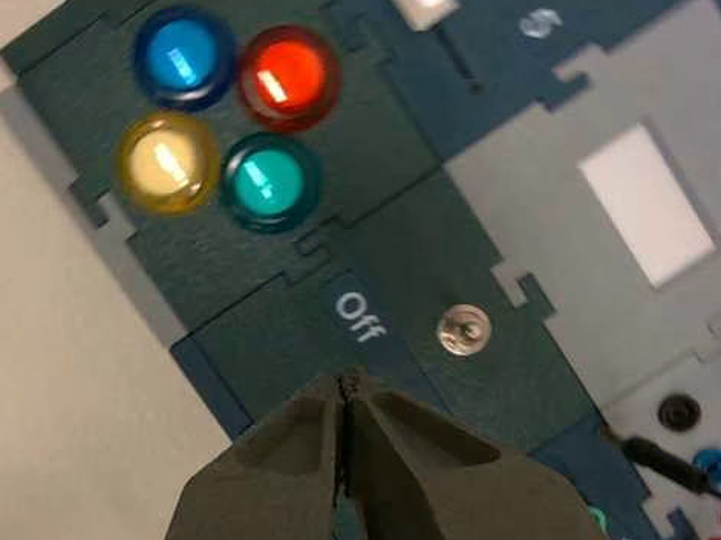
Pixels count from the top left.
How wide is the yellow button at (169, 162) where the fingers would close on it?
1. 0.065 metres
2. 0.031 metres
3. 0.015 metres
2
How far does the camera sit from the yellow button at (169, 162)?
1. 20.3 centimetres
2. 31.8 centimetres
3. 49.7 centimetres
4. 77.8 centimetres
1
